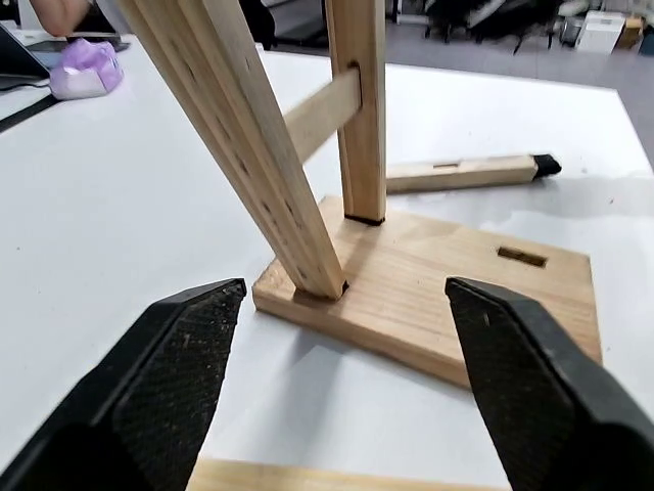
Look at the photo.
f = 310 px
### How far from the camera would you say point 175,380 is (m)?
0.063 m

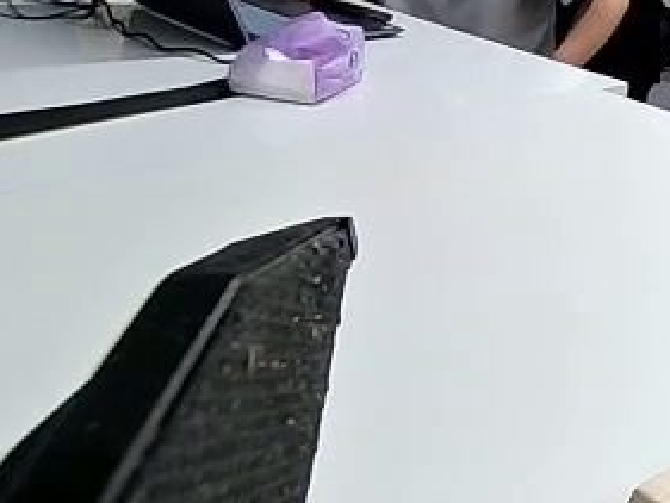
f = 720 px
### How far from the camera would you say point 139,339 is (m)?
0.071 m

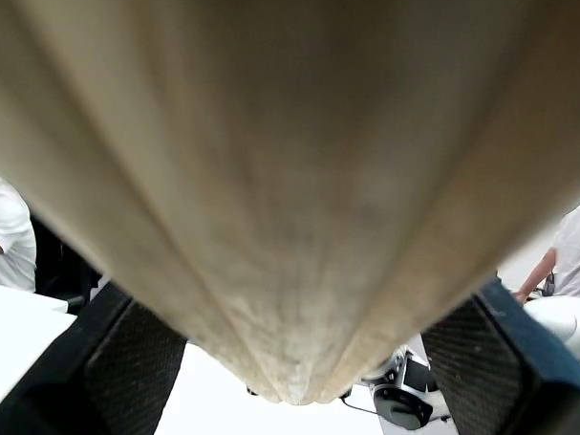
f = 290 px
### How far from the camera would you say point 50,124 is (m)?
0.073 m

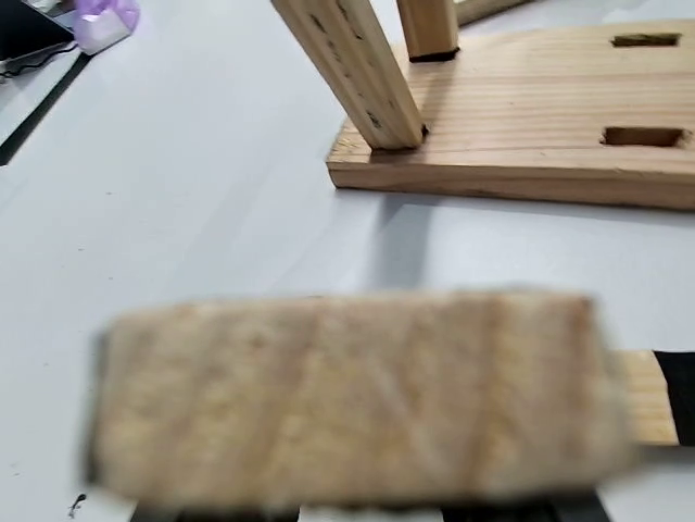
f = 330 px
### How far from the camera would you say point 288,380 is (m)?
0.063 m

